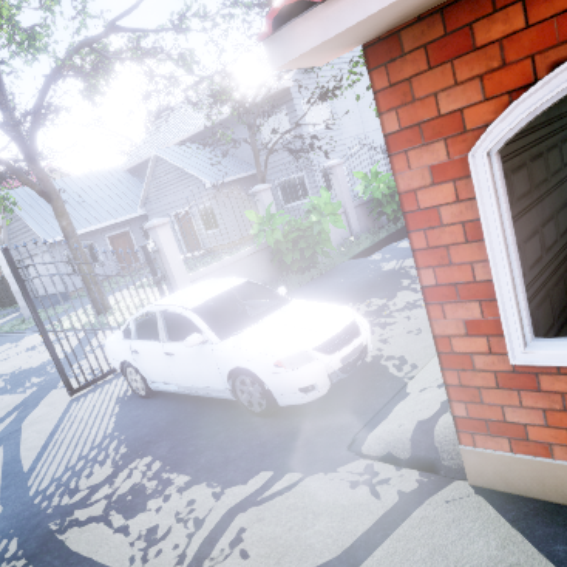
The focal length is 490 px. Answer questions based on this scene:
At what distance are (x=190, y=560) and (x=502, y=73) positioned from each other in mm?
3901

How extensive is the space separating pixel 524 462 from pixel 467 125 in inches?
87.2

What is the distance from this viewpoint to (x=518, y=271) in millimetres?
2930

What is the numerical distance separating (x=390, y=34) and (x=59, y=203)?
53.2 feet

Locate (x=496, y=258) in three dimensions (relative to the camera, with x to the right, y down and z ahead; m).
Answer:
(1.25, -0.13, 2.94)

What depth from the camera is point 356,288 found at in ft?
34.0

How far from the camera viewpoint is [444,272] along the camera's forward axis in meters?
3.21

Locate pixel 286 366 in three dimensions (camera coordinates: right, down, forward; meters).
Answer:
(0.03, 0.92, 5.34)

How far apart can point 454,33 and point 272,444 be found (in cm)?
399

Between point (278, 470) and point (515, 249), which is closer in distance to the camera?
point (515, 249)

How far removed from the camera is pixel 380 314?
8.21 meters

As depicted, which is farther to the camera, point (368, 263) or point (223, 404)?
point (368, 263)

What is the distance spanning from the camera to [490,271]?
3.01 meters

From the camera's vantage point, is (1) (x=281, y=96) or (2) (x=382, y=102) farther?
(1) (x=281, y=96)

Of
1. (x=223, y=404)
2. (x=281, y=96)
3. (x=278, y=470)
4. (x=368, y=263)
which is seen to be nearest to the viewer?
(x=278, y=470)

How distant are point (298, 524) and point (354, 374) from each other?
8.72ft

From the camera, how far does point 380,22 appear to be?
8.75ft

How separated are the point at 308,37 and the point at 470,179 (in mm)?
1188

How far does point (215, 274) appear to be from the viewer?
1155 centimetres

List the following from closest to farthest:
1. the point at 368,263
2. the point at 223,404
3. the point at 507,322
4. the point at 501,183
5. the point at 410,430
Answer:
the point at 501,183
the point at 507,322
the point at 410,430
the point at 223,404
the point at 368,263

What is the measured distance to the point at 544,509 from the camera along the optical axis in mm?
3216

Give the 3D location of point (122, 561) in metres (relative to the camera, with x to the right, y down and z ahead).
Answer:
(-1.35, 2.35, 3.97)

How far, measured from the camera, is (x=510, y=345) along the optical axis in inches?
120
